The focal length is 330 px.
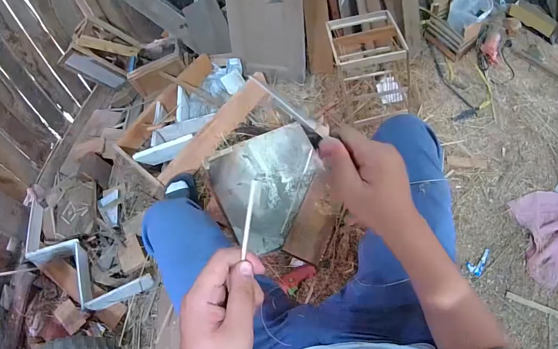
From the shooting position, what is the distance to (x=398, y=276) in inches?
17.72

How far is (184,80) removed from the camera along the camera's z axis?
1.420 metres

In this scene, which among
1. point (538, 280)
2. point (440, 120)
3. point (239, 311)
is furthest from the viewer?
point (440, 120)

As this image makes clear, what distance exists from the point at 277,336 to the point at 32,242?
116.4cm

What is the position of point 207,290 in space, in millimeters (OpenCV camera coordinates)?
(-60, 98, 265)

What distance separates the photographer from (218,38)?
1493 mm

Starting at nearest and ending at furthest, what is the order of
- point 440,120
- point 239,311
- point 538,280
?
point 239,311 < point 538,280 < point 440,120

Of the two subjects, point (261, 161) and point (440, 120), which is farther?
point (440, 120)

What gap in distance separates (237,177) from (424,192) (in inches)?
21.22

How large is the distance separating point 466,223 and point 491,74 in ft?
2.129

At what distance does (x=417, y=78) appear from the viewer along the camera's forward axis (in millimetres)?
1167

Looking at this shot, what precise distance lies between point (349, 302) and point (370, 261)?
0.253 feet

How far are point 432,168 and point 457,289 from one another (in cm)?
22.5

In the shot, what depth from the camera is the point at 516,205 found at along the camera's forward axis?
0.858 metres

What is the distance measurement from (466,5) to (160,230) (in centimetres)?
126.5

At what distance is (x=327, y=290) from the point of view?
3.111ft

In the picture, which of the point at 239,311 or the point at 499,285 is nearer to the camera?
the point at 239,311

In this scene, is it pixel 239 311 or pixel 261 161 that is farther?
pixel 261 161

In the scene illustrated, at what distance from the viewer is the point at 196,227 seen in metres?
0.636

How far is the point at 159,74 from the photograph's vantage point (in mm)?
1390

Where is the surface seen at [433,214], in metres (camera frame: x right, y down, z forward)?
(0.237, 0.058, 0.465)

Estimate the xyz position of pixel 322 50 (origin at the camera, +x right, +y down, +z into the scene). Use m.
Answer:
(0.186, -0.511, 1.298)

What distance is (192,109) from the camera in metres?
1.373
